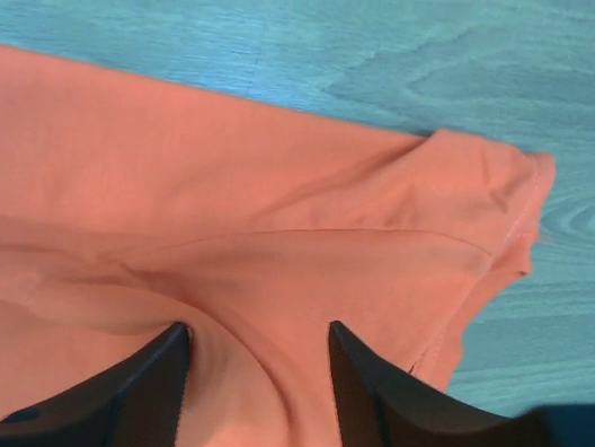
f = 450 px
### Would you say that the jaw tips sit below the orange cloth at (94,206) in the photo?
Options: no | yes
yes

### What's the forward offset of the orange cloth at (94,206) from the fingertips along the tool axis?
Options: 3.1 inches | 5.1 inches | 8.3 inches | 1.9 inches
1.9 inches

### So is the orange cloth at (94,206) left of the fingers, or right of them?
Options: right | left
left

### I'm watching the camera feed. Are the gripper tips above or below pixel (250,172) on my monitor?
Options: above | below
below

